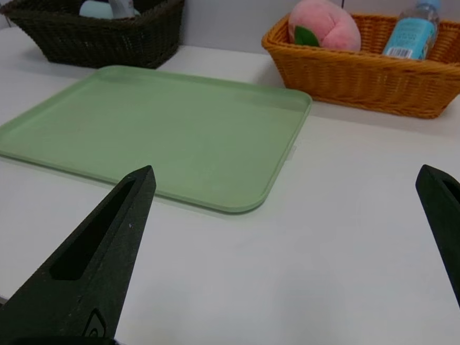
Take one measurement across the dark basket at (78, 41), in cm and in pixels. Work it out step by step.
True size ~ 26.3 cm
Edges: (27, 34), (179, 34)
Size in the image = 179 - 27 = 152 px
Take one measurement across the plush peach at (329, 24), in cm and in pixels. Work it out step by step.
True size ~ 10.1 cm
Edges: (289, 19), (357, 28)
Size in the image = sqrt((357 - 289)**2 + (28 - 19)**2) = 69 px
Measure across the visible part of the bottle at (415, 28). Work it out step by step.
True size ~ 5.7 cm
Edges: (398, 21), (436, 38)
Size in the image = sqrt((436 - 398)**2 + (38 - 21)**2) = 42 px
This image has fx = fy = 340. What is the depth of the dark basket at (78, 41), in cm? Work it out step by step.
Distance = focal length * true size / size in the image = 340 * 26.3 / 152 = 58.8 cm
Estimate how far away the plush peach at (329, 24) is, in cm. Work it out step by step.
Distance = focal length * true size / size in the image = 340 * 10.1 / 69 = 49.8 cm
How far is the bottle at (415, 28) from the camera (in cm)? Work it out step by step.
Distance = focal length * true size / size in the image = 340 * 5.7 / 42 = 46.1 cm
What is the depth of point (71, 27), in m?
0.55
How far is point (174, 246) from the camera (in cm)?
31.2
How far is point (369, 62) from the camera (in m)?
0.42
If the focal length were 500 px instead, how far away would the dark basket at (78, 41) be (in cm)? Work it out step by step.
Distance = focal length * true size / size in the image = 500 * 26.3 / 152 = 86.5 cm
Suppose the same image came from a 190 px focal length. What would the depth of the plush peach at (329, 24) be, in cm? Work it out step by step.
Distance = focal length * true size / size in the image = 190 * 10.1 / 69 = 27.8 cm
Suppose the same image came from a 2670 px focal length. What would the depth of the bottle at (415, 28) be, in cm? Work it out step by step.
Distance = focal length * true size / size in the image = 2670 * 5.7 / 42 = 362.4 cm
